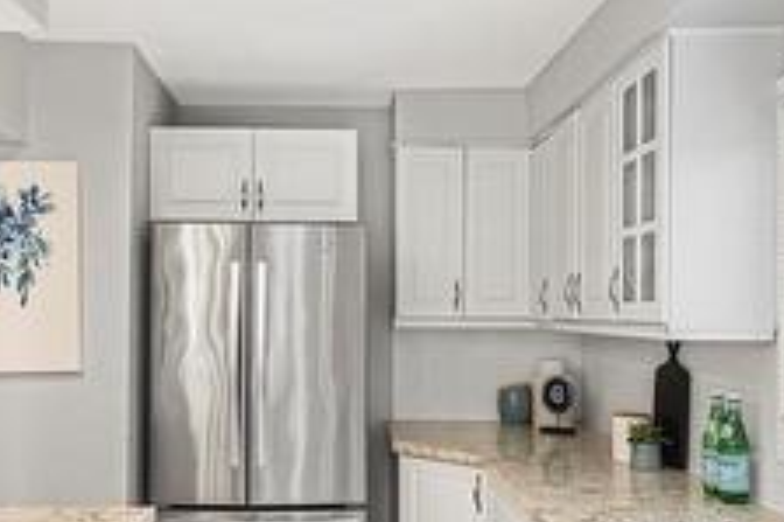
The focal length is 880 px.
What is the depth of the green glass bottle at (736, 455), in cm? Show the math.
Edges: (734, 395), (734, 504)
Physical size ≈ 30.7 cm
Apparent size = 504 - 395 = 109 px
Distance from the camera = focal length × physical size / apparent size = 880 × 30.7 / 109 = 247.9 cm
